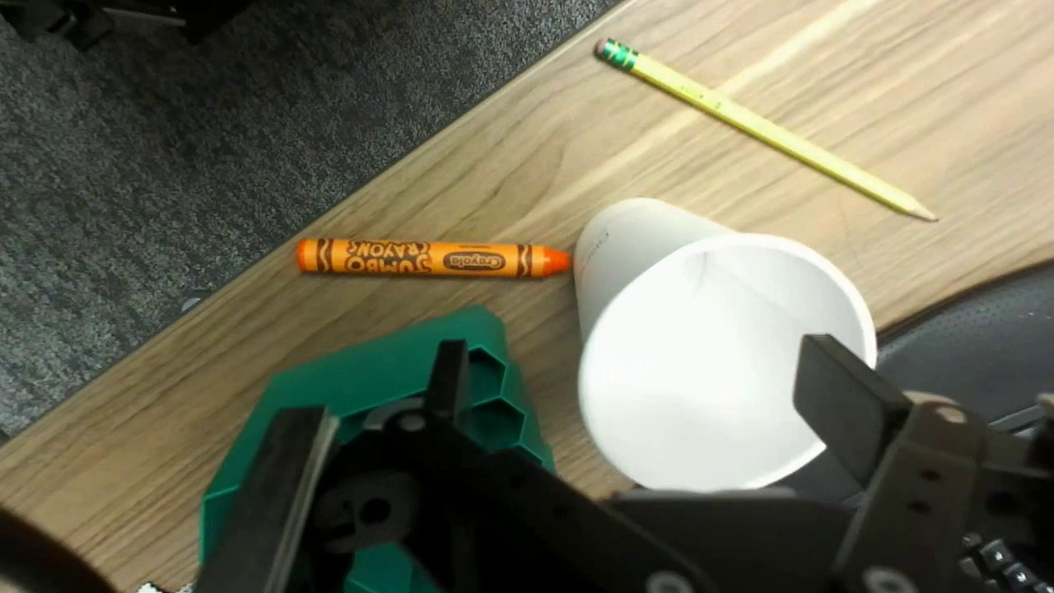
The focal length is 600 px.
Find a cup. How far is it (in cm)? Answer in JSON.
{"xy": [630, 248], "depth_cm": 20.7}
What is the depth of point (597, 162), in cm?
28.0
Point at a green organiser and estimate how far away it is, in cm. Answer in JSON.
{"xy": [387, 358], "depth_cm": 27.2}
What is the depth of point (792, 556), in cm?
8.4
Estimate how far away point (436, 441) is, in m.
0.109
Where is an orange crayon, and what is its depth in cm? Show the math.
Pixel: (428, 259)
Endpoints: (295, 255), (570, 263)
Apparent size = sqrt((570 - 295)^2 + (263 - 255)^2) = 275 px
Real size ≈ 12.1 cm
Distance from the camera = focal length * real size / apparent size = 600 * 12.1 / 275 = 26.4 cm
